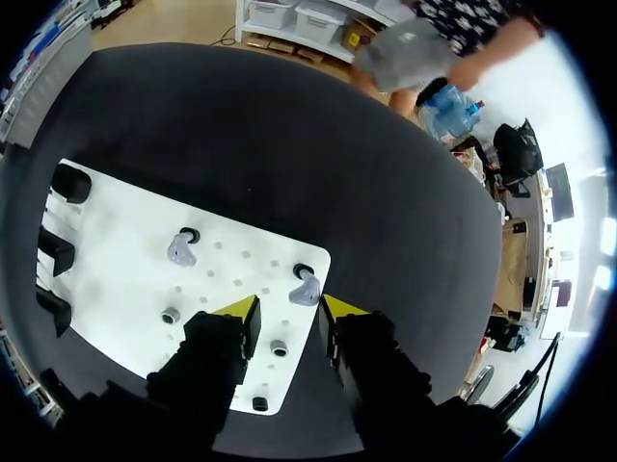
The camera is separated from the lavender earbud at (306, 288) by 0.11 m.
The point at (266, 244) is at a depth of 0.14 m.
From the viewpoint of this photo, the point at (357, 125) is 0.17 m away.
